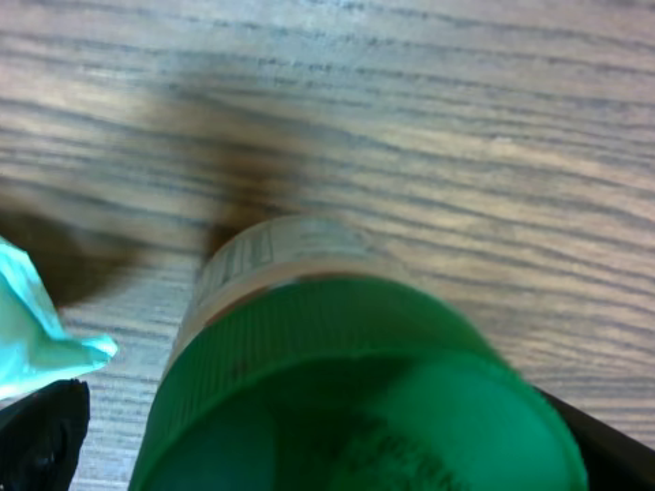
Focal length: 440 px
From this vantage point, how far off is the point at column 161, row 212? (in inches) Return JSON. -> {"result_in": 5.0}
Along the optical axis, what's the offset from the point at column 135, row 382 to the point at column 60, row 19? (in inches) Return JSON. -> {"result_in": -1.1}
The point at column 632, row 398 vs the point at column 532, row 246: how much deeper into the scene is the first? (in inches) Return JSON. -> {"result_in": 0.9}
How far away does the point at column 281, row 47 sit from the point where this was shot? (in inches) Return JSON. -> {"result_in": 4.8}
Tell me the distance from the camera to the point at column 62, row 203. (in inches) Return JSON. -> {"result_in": 4.8}
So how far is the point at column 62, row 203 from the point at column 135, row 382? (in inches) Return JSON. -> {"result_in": 2.4}
